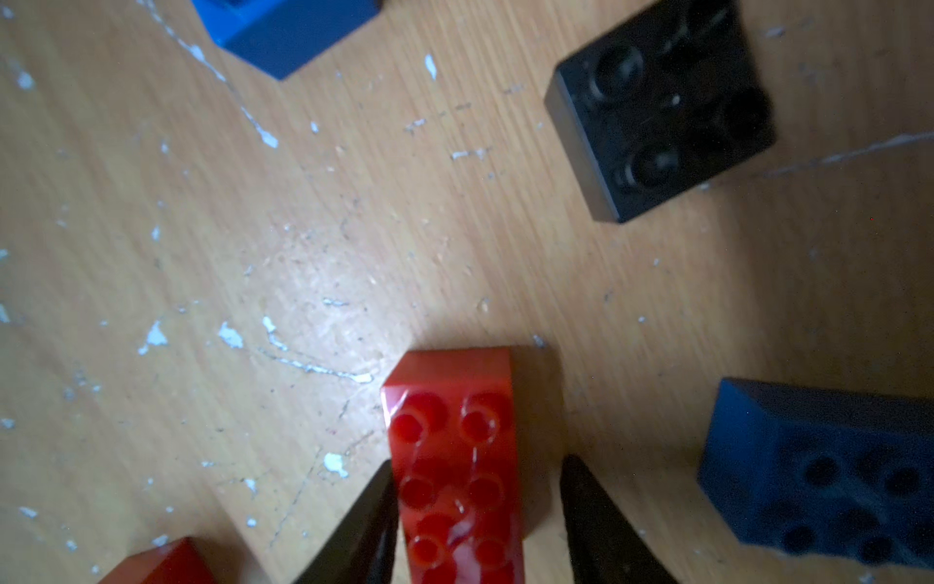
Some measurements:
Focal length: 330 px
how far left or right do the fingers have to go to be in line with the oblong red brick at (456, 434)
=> left by 0.4cm
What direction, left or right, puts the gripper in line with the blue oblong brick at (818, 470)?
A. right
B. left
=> A
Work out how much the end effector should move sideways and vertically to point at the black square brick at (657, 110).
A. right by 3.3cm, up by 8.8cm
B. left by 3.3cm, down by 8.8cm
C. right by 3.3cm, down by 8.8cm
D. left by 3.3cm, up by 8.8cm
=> A
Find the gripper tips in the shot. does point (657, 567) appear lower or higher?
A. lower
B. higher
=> A
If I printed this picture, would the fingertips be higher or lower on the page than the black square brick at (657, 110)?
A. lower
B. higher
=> A
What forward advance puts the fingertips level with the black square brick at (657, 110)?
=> 0.5cm
